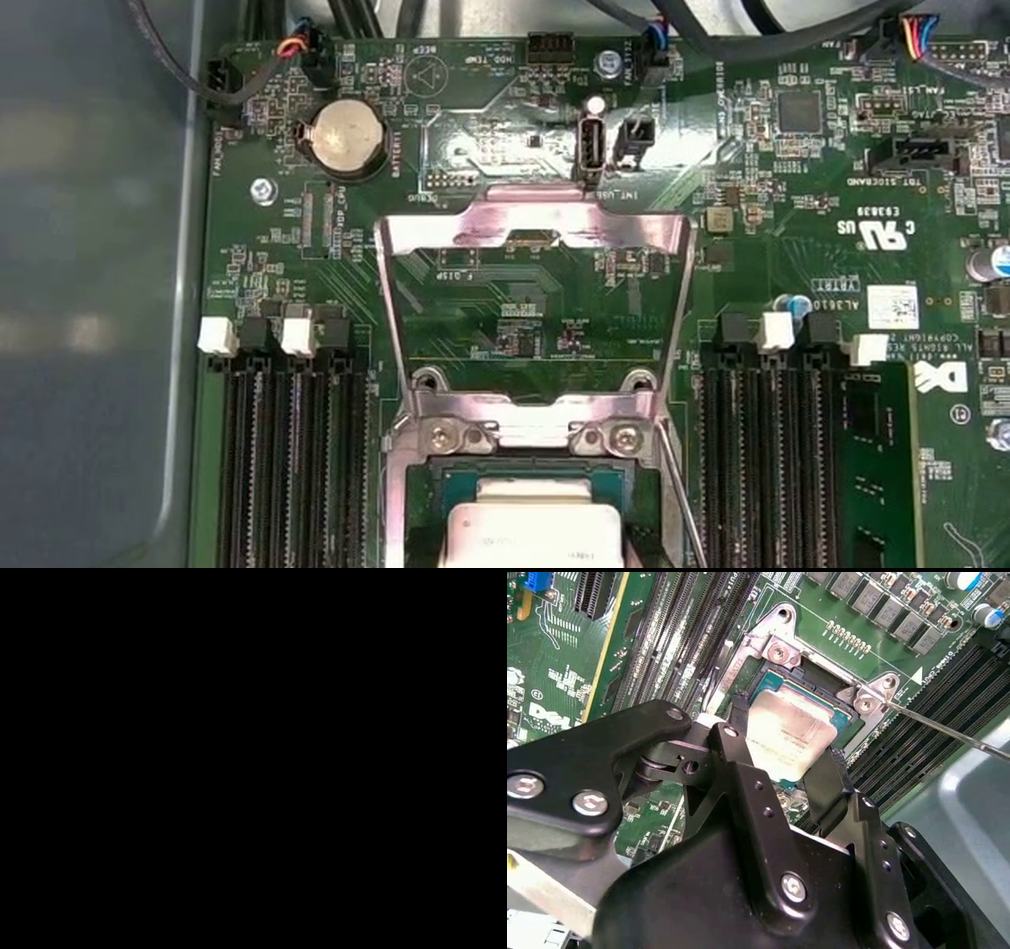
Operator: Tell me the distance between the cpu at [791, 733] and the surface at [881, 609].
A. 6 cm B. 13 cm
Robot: A.
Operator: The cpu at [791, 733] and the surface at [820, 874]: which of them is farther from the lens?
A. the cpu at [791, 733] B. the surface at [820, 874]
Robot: A.
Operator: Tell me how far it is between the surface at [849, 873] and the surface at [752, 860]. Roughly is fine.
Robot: 3 cm
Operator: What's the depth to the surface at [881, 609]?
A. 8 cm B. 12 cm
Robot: B.
